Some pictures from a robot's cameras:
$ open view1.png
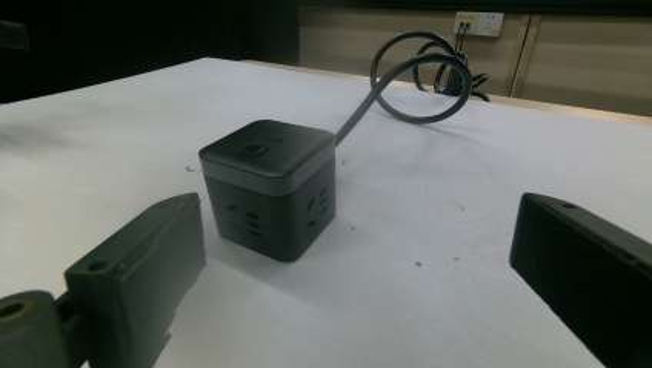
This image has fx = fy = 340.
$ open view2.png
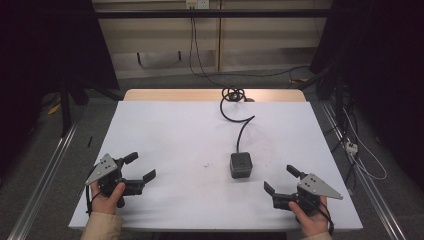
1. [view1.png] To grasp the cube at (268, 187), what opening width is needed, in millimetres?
Roughly 73mm.
